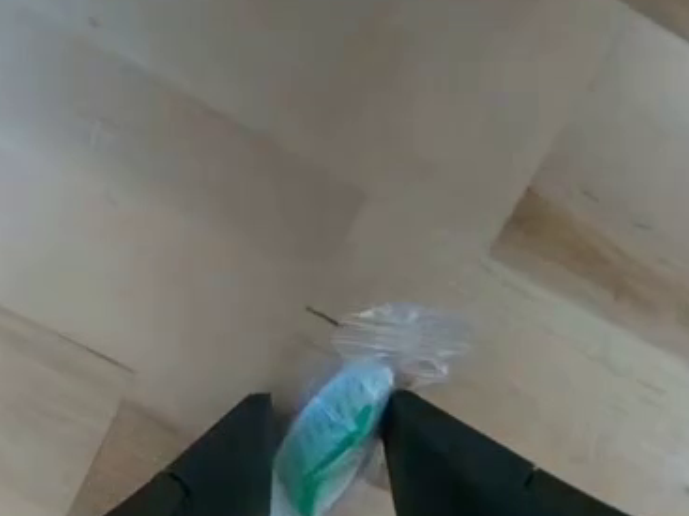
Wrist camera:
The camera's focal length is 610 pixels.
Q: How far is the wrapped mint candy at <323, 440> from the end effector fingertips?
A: 1.3 cm.
